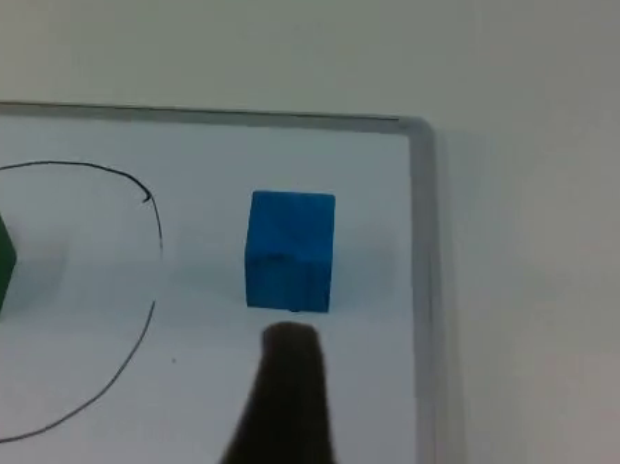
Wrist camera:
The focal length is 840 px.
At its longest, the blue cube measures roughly 6.7 centimeters.
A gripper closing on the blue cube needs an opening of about 4.7 centimeters.
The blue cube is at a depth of 45.7 centimeters.
